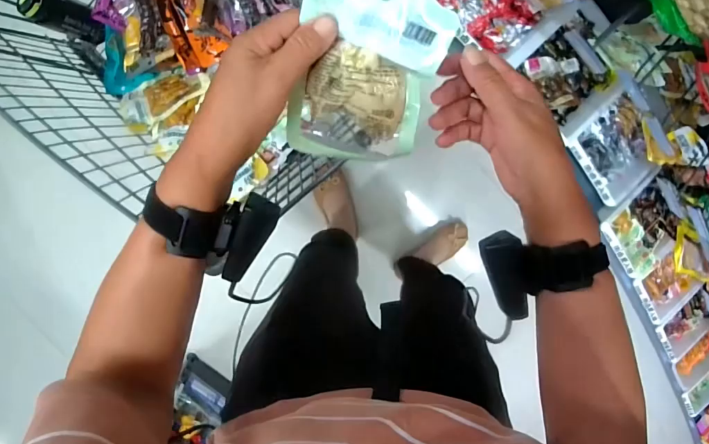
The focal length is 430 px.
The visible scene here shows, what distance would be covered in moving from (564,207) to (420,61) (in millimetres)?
150

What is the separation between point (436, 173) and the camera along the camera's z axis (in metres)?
1.235

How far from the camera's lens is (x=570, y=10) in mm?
853

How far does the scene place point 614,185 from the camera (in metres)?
1.028

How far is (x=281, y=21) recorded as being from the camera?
0.915ft

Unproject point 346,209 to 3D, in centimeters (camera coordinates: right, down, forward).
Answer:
(-2.1, -3.3, 116.3)

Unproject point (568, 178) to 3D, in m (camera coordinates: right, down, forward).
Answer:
(0.162, -0.035, 0.293)

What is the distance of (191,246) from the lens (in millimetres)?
296

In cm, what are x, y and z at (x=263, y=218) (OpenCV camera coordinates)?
(-7.0, -0.3, 32.3)

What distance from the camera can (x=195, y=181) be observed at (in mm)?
274

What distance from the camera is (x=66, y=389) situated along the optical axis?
0.666 feet

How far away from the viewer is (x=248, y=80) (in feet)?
0.881

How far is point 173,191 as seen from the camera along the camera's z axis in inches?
10.81
